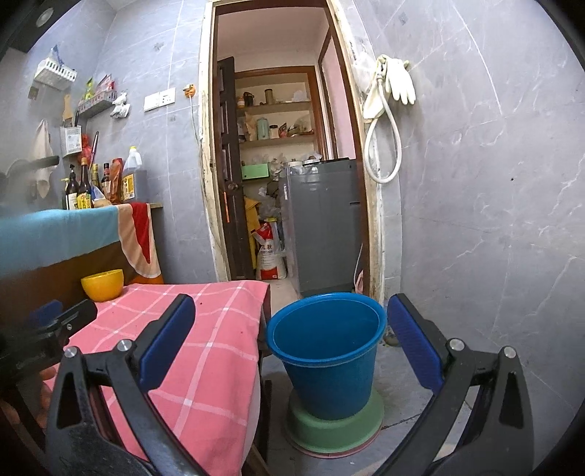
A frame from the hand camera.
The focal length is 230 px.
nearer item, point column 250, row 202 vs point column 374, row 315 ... Point column 374, row 315
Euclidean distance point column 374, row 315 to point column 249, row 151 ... 2.02 m
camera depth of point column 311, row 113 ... 2.07 m
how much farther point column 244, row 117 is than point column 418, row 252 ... 1.18 m
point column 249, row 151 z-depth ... 2.12 m
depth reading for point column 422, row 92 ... 0.58 m
